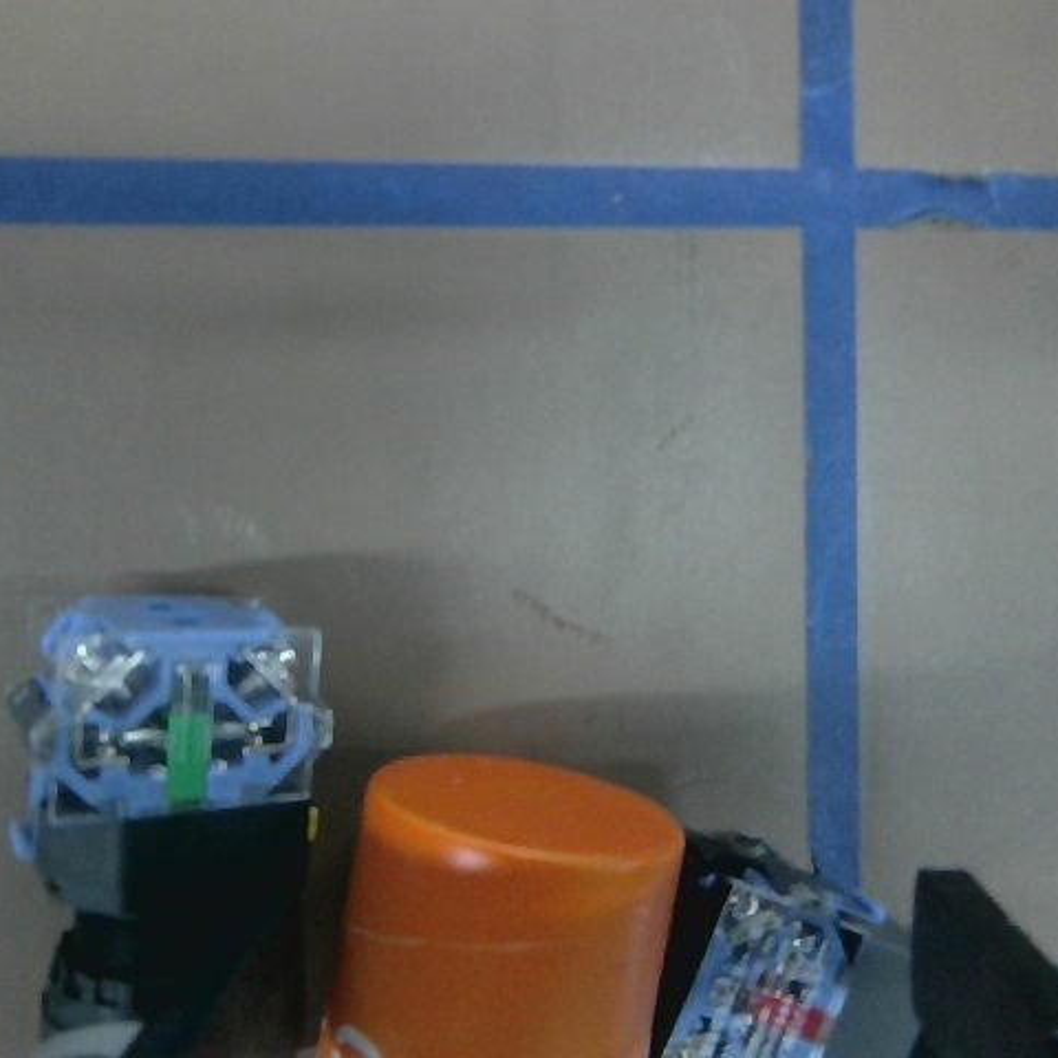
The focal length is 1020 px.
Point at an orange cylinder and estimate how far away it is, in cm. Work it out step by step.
Location: (512, 893)
Edges: (349, 896), (662, 949)
Span in the image = sqrt((662 - 349)^2 + (949 - 896)^2) = 317 px
True span ≈ 4.2 cm
Distance = focal length * true span / span in the image = 1020 * 4.2 / 317 = 13.5 cm
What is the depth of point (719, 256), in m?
0.173
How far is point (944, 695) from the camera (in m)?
0.185
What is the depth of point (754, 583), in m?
0.177
